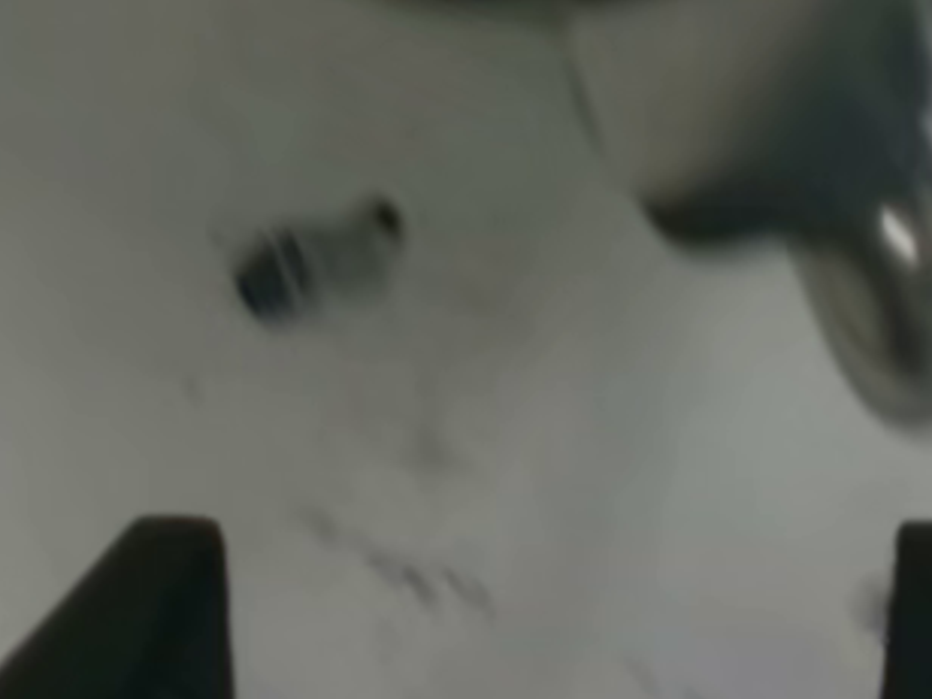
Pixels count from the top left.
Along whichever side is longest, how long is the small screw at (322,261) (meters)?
0.020 m
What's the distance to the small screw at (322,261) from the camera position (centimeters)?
19.9 cm
